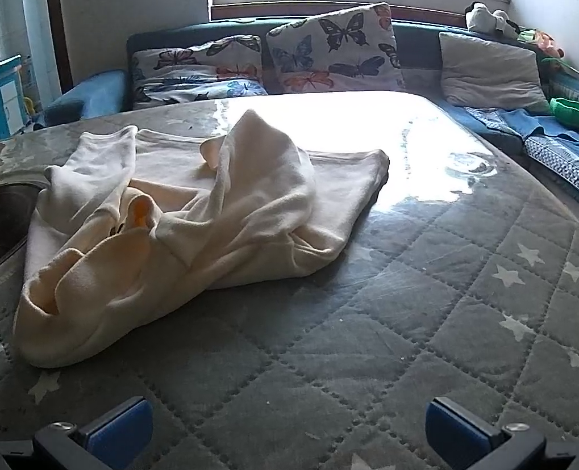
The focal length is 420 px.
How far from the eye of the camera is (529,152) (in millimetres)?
1524

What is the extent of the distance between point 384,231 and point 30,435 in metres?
0.26

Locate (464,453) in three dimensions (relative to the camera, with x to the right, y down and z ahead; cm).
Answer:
(4.6, 5.5, 9.1)

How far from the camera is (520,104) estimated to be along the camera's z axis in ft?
6.06

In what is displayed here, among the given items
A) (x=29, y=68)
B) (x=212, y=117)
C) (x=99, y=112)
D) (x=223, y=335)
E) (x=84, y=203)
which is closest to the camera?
(x=223, y=335)

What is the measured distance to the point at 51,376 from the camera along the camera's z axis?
189mm

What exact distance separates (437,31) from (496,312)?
2186 millimetres

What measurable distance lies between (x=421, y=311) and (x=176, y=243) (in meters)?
0.14

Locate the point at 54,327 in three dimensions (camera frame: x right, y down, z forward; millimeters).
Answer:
(-123, 44, 191)

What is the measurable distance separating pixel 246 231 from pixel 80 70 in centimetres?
224.4

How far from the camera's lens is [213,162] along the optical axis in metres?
0.38

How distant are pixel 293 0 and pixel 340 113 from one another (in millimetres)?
2362

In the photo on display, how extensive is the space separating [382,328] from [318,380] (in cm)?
4.9

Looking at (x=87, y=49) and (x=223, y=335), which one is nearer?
(x=223, y=335)

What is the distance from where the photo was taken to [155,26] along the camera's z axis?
193.2cm

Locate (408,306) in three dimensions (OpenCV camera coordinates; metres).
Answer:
(0.068, 0.040, 0.230)

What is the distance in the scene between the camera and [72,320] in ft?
0.64

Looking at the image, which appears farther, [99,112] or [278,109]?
[99,112]

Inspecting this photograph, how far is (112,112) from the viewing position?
1583 mm

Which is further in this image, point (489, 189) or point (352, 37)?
point (352, 37)

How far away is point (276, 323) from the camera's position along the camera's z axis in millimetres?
221

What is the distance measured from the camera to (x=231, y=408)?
0.574ft

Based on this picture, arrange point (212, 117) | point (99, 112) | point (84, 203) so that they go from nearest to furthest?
point (84, 203)
point (212, 117)
point (99, 112)
